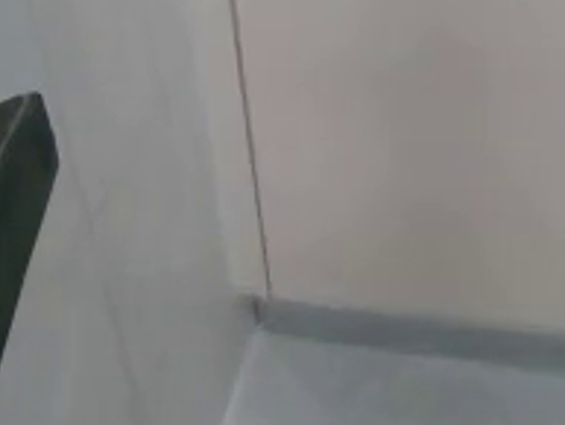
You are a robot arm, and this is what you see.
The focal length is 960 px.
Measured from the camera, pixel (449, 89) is 66 centimeters away.
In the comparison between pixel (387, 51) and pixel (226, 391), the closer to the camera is pixel (387, 51).
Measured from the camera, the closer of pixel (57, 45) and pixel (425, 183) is pixel (57, 45).
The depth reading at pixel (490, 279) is 76 centimeters.
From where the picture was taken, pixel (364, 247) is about 77 centimeters away.
